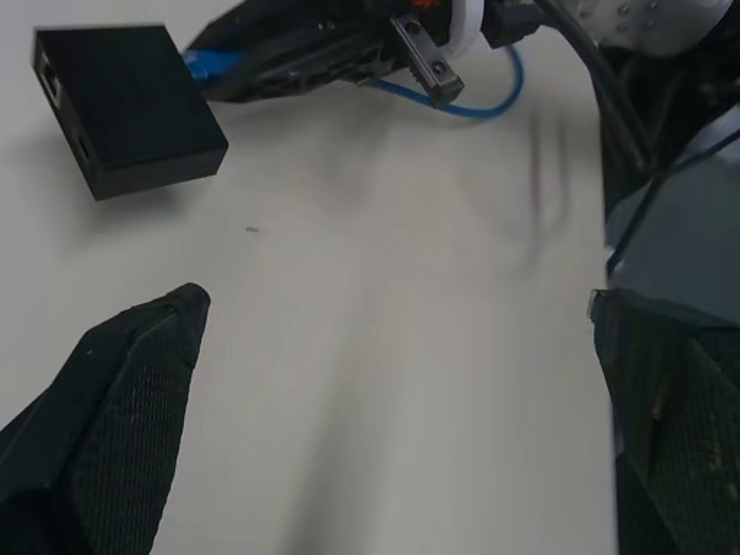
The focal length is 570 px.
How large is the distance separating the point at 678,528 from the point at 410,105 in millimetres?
281

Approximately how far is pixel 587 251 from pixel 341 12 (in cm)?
16.9

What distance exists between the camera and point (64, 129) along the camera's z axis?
19.5cm

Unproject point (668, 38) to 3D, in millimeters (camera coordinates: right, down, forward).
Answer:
(151, -121, 287)

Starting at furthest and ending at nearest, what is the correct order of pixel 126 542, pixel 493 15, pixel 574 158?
pixel 574 158
pixel 493 15
pixel 126 542

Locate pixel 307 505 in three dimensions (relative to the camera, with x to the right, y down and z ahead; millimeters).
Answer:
(-19, 70, 177)

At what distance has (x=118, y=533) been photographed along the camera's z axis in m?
0.066

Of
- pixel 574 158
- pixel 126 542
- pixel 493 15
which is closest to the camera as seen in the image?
pixel 126 542

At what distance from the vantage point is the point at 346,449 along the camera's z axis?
0.630 ft

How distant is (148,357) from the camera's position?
76mm

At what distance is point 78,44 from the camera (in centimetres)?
19.5

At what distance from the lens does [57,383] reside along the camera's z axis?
0.219 feet

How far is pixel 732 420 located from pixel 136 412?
71mm

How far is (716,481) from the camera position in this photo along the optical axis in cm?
6.9

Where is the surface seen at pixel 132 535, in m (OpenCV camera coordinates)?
(-0.029, 0.032, 0.070)

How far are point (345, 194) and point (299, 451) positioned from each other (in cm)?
12.0

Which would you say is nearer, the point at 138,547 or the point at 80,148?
the point at 138,547

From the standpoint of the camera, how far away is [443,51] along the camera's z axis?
0.250 m

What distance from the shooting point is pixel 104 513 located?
63 millimetres

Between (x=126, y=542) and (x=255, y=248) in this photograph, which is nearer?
(x=126, y=542)

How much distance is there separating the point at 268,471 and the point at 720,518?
0.445ft

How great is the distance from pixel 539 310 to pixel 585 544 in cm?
9.7
